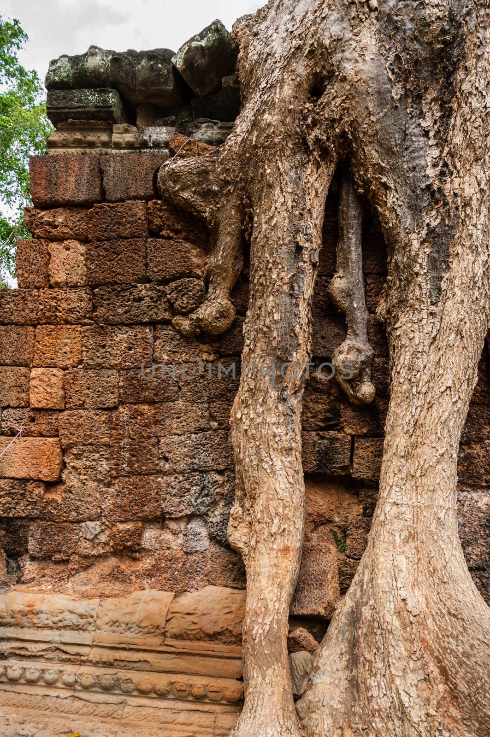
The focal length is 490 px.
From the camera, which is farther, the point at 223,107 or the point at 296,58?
the point at 223,107

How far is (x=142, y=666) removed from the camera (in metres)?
2.36

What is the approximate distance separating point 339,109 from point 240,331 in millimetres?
1192

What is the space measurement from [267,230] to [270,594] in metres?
1.67

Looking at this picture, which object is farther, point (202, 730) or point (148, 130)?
point (148, 130)

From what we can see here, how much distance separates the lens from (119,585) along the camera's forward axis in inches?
100

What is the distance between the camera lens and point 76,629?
246cm

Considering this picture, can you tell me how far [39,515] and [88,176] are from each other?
6.33 feet

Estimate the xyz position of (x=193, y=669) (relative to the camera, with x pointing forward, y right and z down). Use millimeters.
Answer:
(2332, -245, 1432)

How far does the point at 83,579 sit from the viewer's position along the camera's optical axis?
2584mm

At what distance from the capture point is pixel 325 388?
255 centimetres

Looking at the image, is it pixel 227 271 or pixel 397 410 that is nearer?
pixel 397 410

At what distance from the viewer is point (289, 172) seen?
2408 mm

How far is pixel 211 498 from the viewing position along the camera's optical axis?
2.58 m

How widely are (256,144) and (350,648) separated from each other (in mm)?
2338

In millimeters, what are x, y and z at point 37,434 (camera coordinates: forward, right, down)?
(2709, -1144, 365)

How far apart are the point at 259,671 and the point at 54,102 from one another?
326 centimetres

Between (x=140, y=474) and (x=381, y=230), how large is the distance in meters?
1.76

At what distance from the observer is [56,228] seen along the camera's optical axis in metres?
2.87

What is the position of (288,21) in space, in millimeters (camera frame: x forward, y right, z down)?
(2473, 220, -1748)

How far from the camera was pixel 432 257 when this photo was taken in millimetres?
2236
